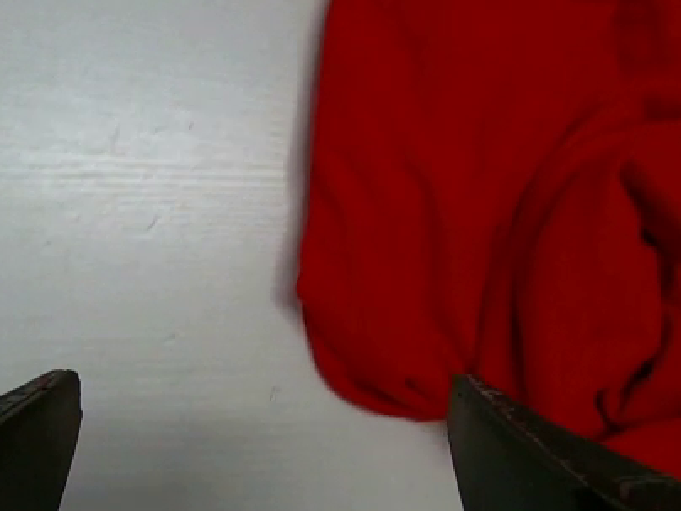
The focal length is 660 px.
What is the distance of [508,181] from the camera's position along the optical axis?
0.286 meters

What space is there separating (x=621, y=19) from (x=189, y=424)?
0.251 meters

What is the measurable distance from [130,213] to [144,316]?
4.0 centimetres

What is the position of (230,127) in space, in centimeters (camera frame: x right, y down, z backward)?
(-4.5, -5.2, -27.0)

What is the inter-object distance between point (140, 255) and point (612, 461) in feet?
0.659

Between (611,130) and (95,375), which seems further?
(611,130)

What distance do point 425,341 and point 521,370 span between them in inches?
1.53

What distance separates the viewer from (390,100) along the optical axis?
272mm

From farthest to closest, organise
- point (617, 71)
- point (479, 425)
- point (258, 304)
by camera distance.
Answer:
point (617, 71), point (258, 304), point (479, 425)

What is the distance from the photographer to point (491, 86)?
0.283 metres

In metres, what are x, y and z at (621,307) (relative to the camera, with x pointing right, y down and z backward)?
(0.103, 0.020, -0.252)

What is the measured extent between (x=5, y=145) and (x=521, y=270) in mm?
203

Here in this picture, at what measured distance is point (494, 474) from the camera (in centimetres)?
11.5

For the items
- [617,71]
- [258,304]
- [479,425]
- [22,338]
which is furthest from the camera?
[617,71]

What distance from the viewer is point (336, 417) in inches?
11.07

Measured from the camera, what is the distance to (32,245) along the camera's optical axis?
241 millimetres

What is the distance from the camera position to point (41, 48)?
24.6cm

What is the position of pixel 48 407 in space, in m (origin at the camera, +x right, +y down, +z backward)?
(-0.058, 0.030, -0.125)

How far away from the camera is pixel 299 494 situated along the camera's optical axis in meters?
0.274

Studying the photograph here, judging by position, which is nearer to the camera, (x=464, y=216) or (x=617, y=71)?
(x=464, y=216)

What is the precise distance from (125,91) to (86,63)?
0.017 metres

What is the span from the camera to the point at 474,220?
278 mm

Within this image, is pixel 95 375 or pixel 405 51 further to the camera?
pixel 405 51
